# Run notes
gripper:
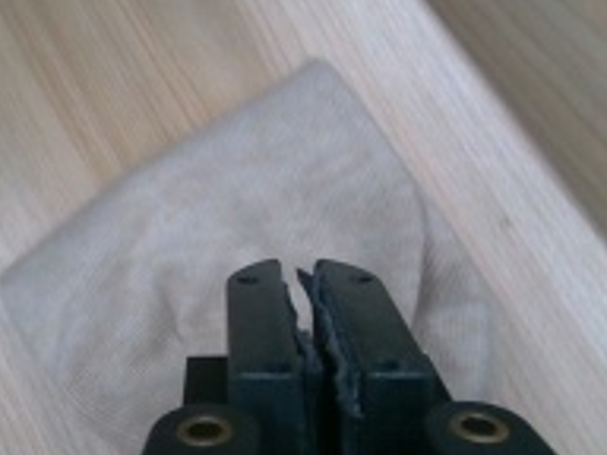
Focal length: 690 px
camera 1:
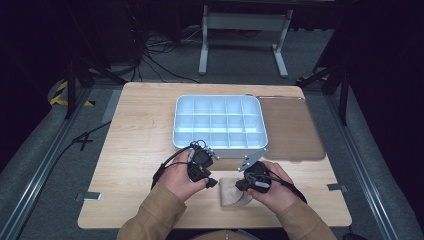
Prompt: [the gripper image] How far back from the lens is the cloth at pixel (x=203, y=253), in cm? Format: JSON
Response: {"result_cm": 16.0}

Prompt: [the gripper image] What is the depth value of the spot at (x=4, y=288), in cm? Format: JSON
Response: {"result_cm": 15.8}

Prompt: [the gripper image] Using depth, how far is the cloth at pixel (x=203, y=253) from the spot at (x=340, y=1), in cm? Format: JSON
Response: {"result_cm": 7.3}

